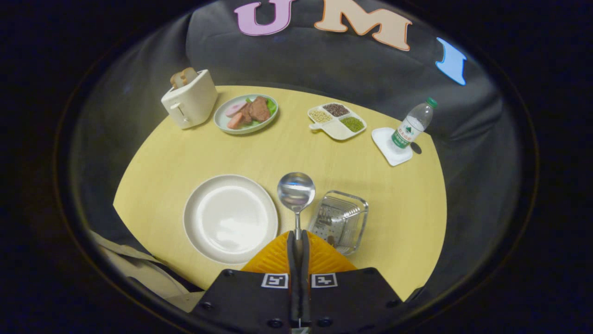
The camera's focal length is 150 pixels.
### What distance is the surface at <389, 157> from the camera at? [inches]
15.1

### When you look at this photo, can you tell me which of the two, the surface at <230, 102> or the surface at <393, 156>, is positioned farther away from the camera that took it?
surface at <230, 102>

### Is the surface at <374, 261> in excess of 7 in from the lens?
yes

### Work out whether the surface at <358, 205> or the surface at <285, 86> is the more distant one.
surface at <285, 86>

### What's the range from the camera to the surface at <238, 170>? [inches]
14.1

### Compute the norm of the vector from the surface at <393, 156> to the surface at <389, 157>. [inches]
0.6

